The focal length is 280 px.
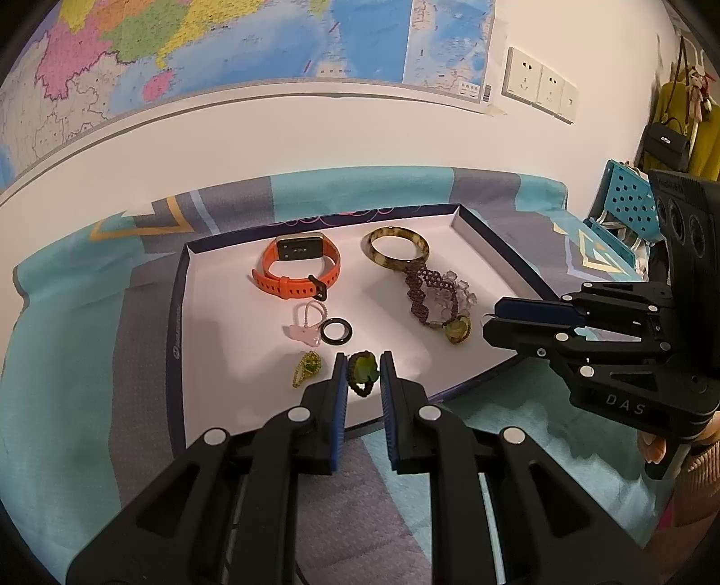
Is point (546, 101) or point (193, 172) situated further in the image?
point (546, 101)

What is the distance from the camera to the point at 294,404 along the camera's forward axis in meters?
0.15

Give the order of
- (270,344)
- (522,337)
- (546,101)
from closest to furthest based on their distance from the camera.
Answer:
(522,337) → (270,344) → (546,101)

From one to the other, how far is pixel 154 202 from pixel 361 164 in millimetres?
258

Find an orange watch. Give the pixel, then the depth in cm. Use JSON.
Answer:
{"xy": [299, 268], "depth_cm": 24.2}

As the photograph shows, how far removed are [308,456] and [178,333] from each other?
14.2 cm

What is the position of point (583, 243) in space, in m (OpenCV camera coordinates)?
(0.379, -0.081, 0.357)

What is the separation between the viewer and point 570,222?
0.41 metres

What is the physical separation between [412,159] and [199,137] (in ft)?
0.89

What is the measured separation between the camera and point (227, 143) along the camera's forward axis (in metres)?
0.24

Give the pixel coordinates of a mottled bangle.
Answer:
(396,249)

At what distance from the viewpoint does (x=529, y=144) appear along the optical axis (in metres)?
0.40

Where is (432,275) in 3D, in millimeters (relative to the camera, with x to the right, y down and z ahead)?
(58, -12, 223)

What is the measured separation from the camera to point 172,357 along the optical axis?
137mm

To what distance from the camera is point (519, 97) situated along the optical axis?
31.9 centimetres

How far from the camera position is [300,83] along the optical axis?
0.756 feet

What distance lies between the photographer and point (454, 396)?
0.519 ft

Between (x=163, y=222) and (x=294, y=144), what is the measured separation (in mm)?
176

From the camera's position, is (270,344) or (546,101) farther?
(546,101)

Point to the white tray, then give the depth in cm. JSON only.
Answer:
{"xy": [216, 342], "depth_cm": 17.8}

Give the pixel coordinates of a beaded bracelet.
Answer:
(428, 293)

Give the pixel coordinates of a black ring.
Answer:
[334, 336]

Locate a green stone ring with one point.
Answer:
(362, 370)
